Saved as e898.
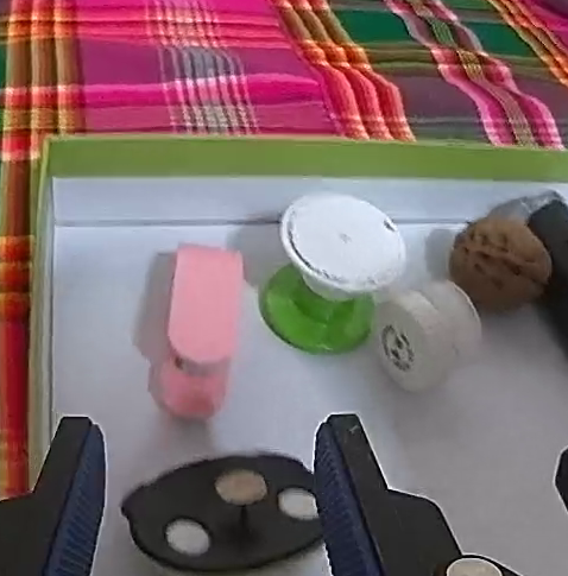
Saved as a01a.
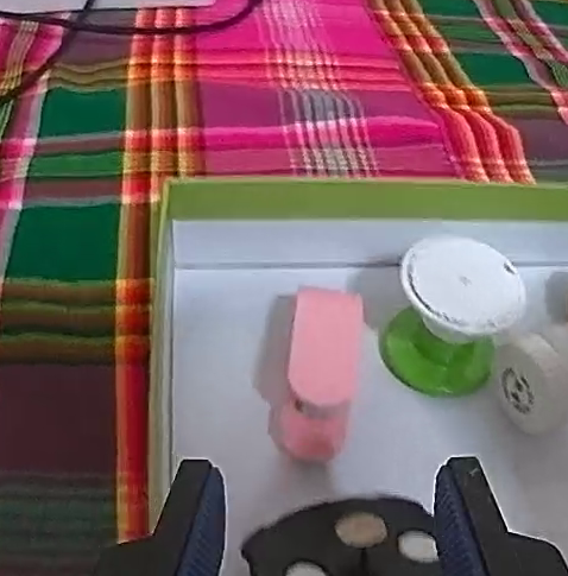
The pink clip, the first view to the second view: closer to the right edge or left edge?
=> right edge
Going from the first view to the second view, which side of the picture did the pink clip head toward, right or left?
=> right
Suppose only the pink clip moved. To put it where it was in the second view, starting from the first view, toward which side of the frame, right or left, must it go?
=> right
